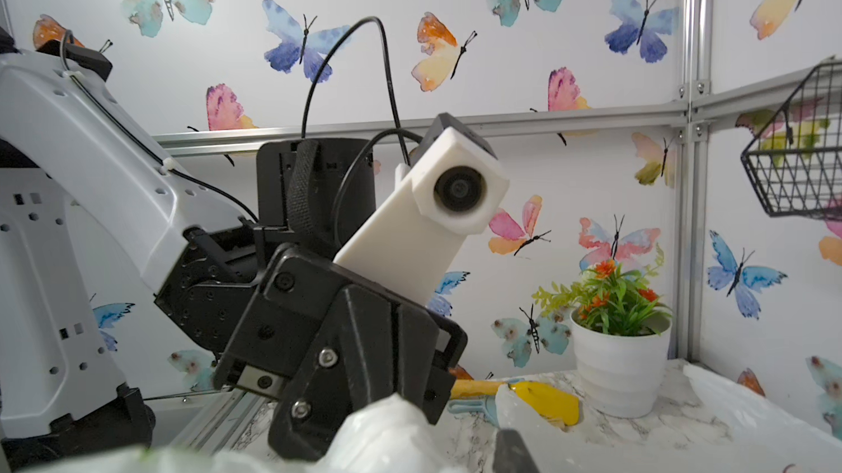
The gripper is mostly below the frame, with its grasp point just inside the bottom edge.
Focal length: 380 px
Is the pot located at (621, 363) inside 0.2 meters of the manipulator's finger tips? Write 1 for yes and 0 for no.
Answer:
0
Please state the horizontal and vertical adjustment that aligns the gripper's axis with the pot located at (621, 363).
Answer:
0.217 meters to the right and 0.253 meters down
